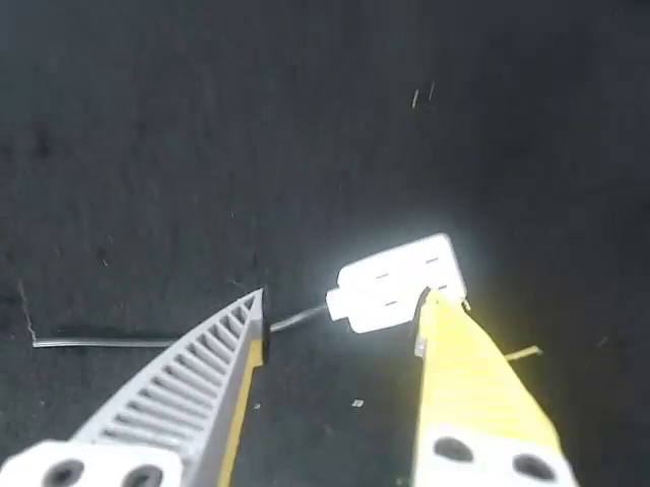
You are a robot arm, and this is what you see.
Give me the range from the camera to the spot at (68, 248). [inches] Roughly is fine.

The depth is 8 in.

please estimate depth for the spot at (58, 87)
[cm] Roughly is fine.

About 22 cm.

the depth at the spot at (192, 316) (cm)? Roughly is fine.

The spot at (192, 316) sits about 21 cm away.

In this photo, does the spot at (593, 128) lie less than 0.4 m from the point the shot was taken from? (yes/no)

Yes

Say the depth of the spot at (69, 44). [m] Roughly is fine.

It's 0.22 m away.

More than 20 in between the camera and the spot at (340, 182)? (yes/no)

No

